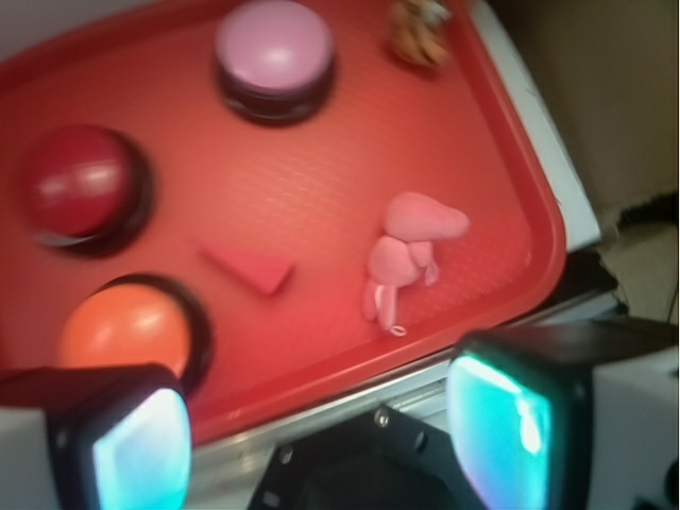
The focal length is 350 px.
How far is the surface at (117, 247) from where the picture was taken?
About 23.1 centimeters.
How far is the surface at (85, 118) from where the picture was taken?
About 24.3 centimeters.
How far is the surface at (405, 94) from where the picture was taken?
About 25.9 centimeters.
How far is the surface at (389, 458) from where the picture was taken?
About 20.1 centimeters.
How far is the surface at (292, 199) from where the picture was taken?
About 24.3 centimeters.
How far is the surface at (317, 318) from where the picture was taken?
About 23.3 centimeters.
